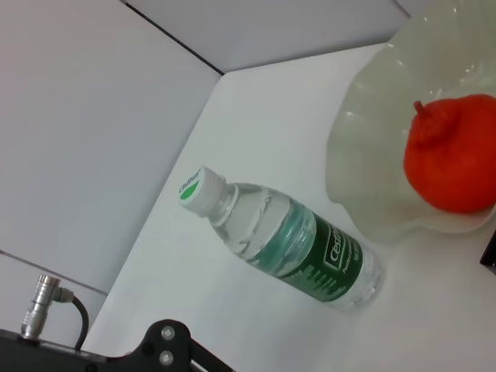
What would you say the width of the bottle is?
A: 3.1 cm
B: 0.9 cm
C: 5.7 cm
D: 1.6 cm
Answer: C
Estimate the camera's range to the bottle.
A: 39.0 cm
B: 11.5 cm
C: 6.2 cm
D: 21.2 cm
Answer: A
